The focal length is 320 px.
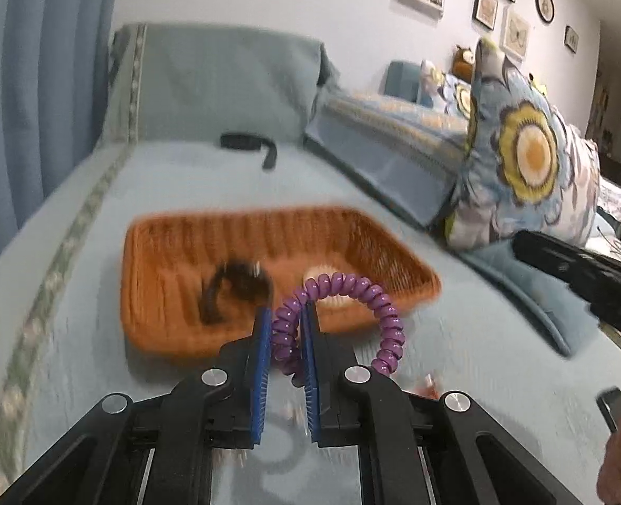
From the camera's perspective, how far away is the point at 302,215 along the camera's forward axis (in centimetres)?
40.0

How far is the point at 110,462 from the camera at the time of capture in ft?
0.153

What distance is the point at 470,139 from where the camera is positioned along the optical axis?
0.494 metres

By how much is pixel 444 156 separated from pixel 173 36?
0.967 m

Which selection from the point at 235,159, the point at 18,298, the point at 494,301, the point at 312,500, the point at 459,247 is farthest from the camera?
the point at 235,159

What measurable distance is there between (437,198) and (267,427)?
0.531 meters

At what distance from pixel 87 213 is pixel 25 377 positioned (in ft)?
1.100

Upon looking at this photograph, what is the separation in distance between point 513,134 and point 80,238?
2.268ft

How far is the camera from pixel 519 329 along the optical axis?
383 mm

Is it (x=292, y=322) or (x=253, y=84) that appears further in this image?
(x=253, y=84)

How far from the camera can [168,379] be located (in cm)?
22.9

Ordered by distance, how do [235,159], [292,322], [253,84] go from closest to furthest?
1. [292,322]
2. [235,159]
3. [253,84]

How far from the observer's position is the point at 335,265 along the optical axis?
40.2 cm

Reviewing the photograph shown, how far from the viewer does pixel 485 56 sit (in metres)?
0.425

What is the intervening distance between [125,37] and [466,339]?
128.3cm

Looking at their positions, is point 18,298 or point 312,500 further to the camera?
point 18,298

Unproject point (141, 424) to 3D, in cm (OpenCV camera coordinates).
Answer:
(-4.0, 4.3, 6.3)

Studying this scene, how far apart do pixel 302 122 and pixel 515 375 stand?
107.5cm

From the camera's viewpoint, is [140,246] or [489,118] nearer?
[140,246]

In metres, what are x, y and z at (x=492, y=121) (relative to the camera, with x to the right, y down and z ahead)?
(0.309, -0.212, 0.448)

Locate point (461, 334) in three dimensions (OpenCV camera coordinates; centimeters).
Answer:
(17.7, 9.7, 34.2)

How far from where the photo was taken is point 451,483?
0.053 meters

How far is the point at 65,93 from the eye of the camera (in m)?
0.560
